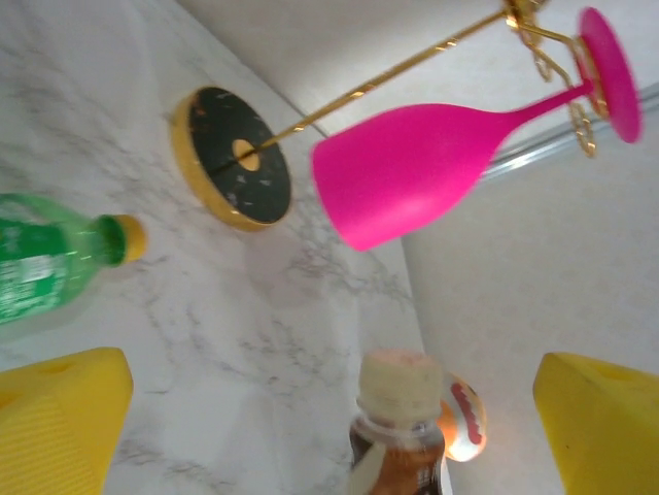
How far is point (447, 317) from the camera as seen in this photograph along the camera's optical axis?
767 millimetres

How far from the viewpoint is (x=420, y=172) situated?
0.232m

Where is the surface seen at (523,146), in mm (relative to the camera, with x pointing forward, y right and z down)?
(756, 369, -186)

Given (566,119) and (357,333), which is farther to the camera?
(566,119)

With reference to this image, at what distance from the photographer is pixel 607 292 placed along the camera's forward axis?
634mm

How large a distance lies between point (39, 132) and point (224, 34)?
30.1 centimetres

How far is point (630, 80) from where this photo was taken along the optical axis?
19.2cm

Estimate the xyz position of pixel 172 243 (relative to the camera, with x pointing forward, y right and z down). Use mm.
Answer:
(323, -125, -2)

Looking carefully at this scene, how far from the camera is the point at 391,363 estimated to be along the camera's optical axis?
155 mm

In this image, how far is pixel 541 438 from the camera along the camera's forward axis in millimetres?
623

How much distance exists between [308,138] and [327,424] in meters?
0.396

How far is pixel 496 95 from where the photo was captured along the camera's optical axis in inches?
24.92

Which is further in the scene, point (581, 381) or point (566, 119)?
point (566, 119)

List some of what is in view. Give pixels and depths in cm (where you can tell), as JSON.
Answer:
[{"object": "green bottle", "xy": [45, 267], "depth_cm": 18.2}, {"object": "pink glass", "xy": [432, 169]}]

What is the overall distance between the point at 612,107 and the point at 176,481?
1.104 feet

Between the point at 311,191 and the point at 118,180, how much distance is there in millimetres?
293

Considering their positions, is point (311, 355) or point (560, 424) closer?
point (560, 424)

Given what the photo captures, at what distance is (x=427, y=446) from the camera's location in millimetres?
149
